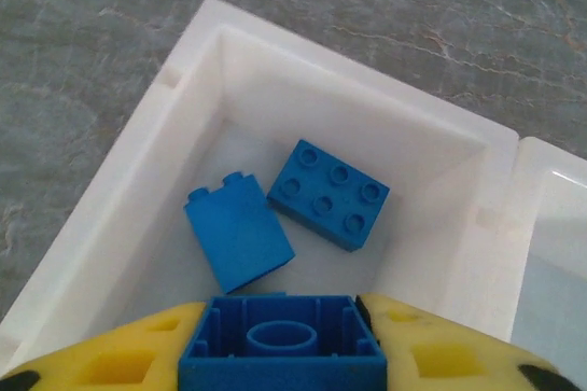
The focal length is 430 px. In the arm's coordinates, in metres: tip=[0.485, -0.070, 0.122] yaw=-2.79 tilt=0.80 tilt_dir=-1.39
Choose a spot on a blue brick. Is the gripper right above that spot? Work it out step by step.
Blue brick: at (318, 190)
Going straight down, the gripper lands at: (288, 320)
Gap right in the picture ≈ 0.027 m
Gap up in the picture ≈ 0.053 m
Picture right, in the arm's axes = (cos(yaw), sin(yaw)) = (cos(-2.79), sin(-2.79)) = (-0.939, -0.344)
Picture up, in the arm's axes = (-sin(yaw), cos(yaw)) = (0.344, -0.939)
Move = gap right × picture right + gap up × picture up = 0.027 × (-0.939, -0.344) + 0.053 × (0.344, -0.939) = (-0.007, -0.059) m
Target = tip + move = (0.485, -0.070) + (-0.007, -0.059) = (0.478, -0.129) m
Length of the move = √((-0.007)² + (-0.059)²) = 0.059 m
Lined up (within 0.02 m)? 0.059 ≥ 0.02, so no
